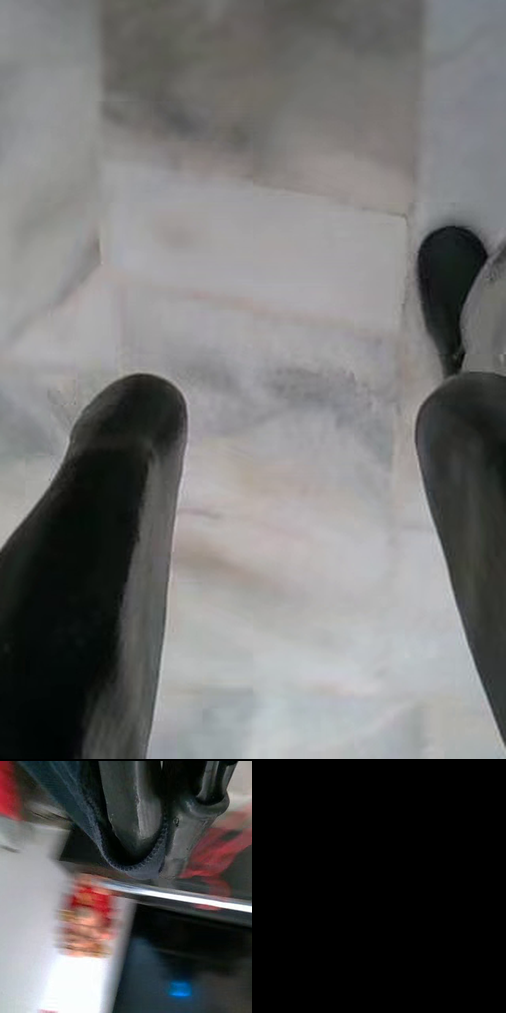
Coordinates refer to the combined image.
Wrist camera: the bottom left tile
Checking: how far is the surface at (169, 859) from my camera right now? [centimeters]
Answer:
7.3 cm
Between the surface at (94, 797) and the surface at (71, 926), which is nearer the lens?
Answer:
the surface at (94, 797)
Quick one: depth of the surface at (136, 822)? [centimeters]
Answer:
6.2 cm
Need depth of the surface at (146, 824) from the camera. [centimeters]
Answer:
6.2 cm
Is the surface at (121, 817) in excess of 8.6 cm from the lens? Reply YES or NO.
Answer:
NO
